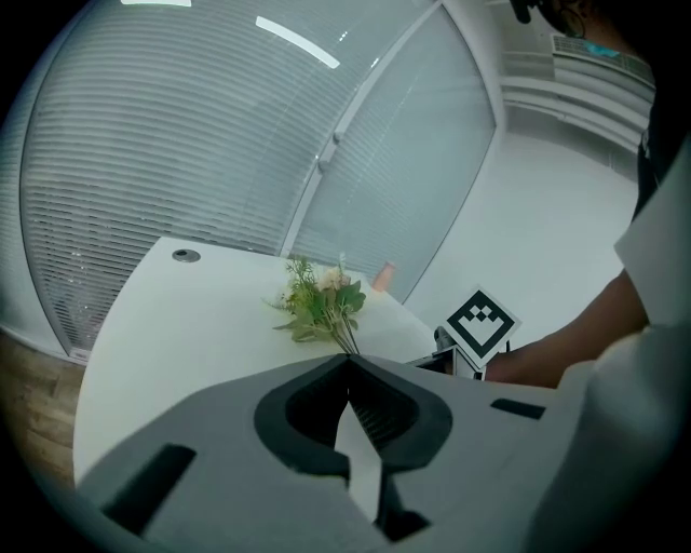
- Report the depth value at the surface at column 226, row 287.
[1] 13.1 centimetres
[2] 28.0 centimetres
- [2]
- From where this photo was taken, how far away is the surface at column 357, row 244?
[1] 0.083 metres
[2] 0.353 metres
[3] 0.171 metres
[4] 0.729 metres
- [4]
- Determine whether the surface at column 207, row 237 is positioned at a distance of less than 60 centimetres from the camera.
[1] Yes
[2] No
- [1]
